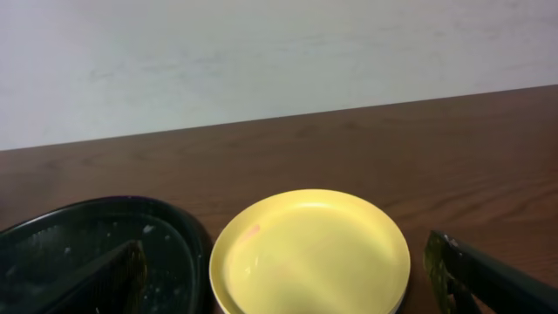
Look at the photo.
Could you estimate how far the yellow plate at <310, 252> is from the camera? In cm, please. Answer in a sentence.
The z-distance from the camera to the yellow plate at <310, 252> is 29.2 centimeters.
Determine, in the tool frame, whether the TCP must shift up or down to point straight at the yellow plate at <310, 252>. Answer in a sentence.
For pointing at the yellow plate at <310, 252>, the required vertical shift in the gripper's own frame is down.
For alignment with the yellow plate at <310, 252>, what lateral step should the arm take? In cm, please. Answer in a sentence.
The TCP must translate sideways to align with the yellow plate at <310, 252>, by 3.5 centimeters right.
